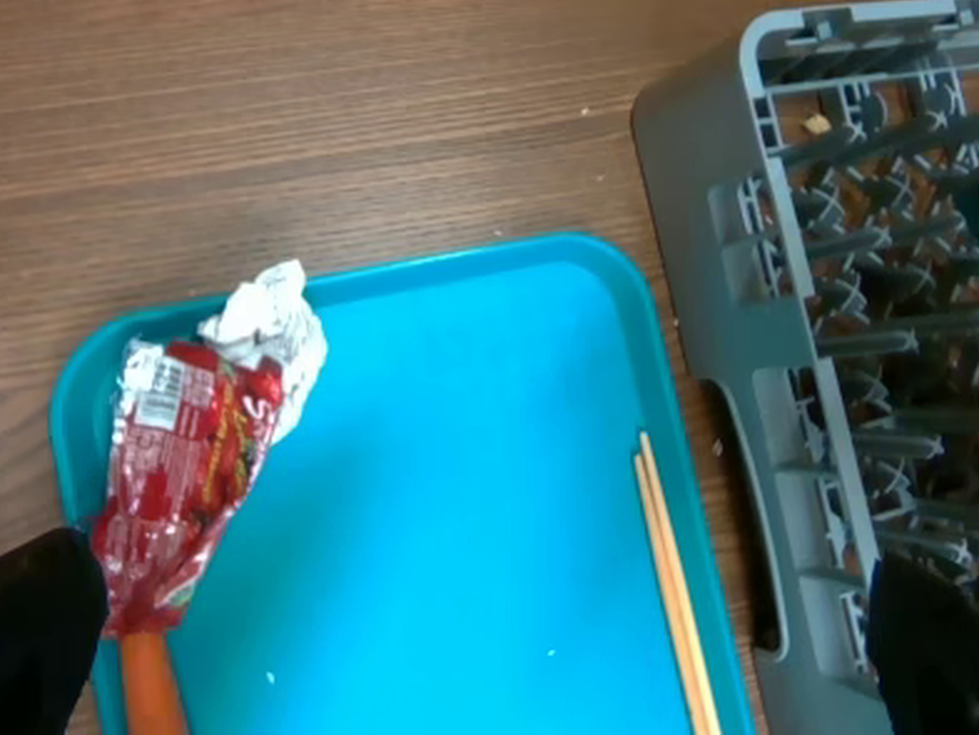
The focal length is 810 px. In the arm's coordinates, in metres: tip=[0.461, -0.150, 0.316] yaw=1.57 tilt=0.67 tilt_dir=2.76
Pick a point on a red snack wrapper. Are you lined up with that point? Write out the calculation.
Red snack wrapper: pixel (200, 407)
Spot straight below the gripper: (299, 456)
Error right in the image ≈ -0.046 m
Error up in the image ≈ 0.022 m
Image right, in the arm's axes = (cos(yaw), sin(yaw)) = (cos(1.57), sin(1.57)) = (0.001, 1.000)
Image up, in the arm's axes = (-sin(yaw), cos(yaw)) = (-1.000, 0.001)
Move = error right × image right + error up × image up = -0.046 × (0.001, 1.000) + 0.022 × (-1.000, 0.001) = (-0.022, -0.046) m
Goal = tip + move = (0.461, -0.150) + (-0.022, -0.046) = (0.439, -0.196) m
Distance to move = √((-0.022)² + (-0.046)²) = 0.051 m
Lined up (within 0.02 m)? 0.051 ≥ 0.02, so no
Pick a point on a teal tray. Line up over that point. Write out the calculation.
Teal tray: pixel (427, 601)
Spot straight below the gripper: (299, 456)
Error right in the image ≈ 0.066 m
Error up in the image ≈ -0.072 m
Image right, in the arm's axes = (cos(yaw), sin(yaw)) = (cos(1.57), sin(1.57)) = (0.001, 1.000)
Image up, in the arm's axes = (-sin(yaw), cos(yaw)) = (-1.000, 0.001)
Move = error right × image right + error up × image up = 0.066 × (0.001, 1.000) + (-0.072) × (-1.000, 0.001) = (0.072, 0.066) m
Goal = tip + move = (0.461, -0.150) + (0.072, 0.066) = (0.533, -0.084) m
Distance to move = √(0.072² + 0.066²) = 0.098 m
Lined up to begin with (within 0.02 m)? 0.098 ≥ 0.02, so no
